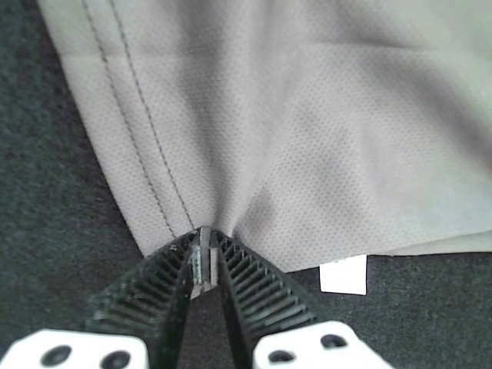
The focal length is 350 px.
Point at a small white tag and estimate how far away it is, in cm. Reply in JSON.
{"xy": [344, 274], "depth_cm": 19.2}
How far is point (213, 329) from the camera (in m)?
0.185
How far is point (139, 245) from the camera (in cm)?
15.4
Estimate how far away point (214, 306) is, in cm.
17.9
